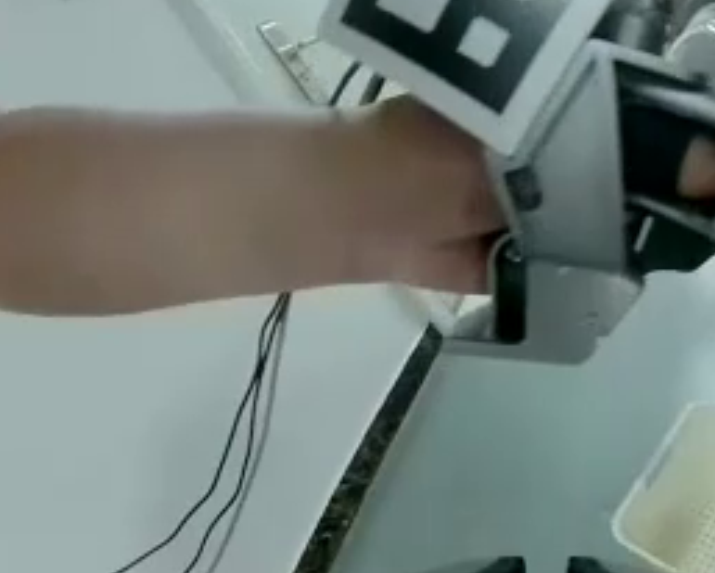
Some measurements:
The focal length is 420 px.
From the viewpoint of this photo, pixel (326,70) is 142 cm away.
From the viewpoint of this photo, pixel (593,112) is 9 cm away.
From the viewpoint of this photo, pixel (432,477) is 96 cm away.
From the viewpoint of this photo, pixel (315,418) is 111 cm away.
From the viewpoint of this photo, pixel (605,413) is 74 cm away.
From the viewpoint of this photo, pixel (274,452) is 102 cm away.
